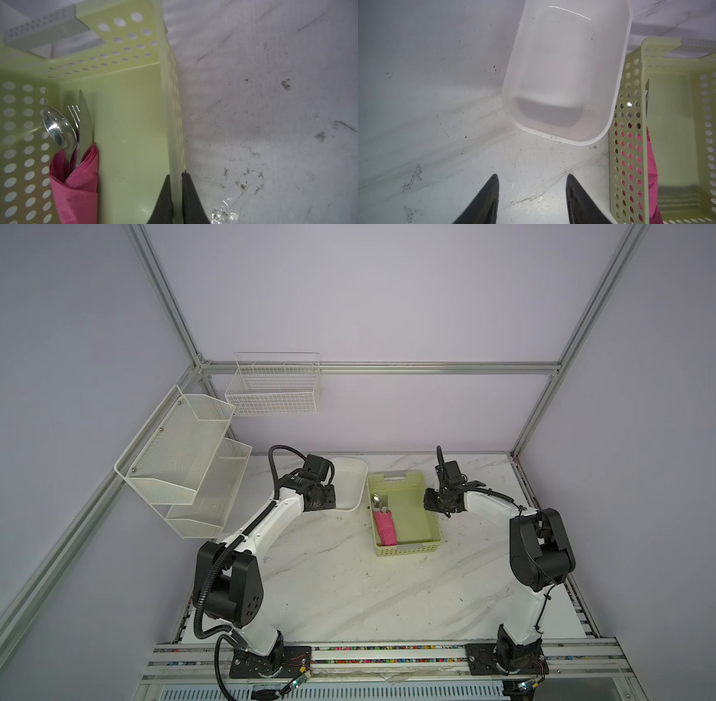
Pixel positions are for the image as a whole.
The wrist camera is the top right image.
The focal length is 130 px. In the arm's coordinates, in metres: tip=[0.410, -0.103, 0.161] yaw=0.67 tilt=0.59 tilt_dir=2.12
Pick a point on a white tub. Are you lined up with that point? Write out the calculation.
White tub: pixel (567, 58)
Where the gripper would land: (526, 149)
Offset right in the image ~ 0.080 m
Offset up in the image ~ 0.164 m
Image right, in the arm's axes = (cos(yaw), sin(yaw)) = (cos(0.67), sin(0.67)) = (0.784, 0.621)
Image up, in the arm's axes = (-sin(yaw), cos(yaw)) = (-0.621, 0.784)
Move = offset right * image right + offset up * image up = 0.080 * (0.784, 0.621) + 0.164 * (-0.621, 0.784) = (-0.039, 0.178) m
New position = tip + move = (0.410, -0.103) + (-0.039, 0.178) = (0.371, 0.075) m
Distance to move = sqrt((-0.039)**2 + 0.178**2) = 0.182 m
Lined up (within 0.02 m)? 0.182 >= 0.02, so no
